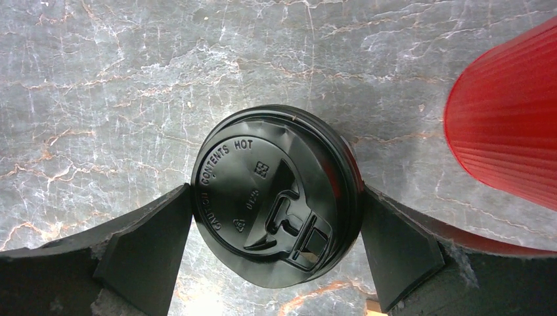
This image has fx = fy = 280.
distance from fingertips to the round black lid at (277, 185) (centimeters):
2.3
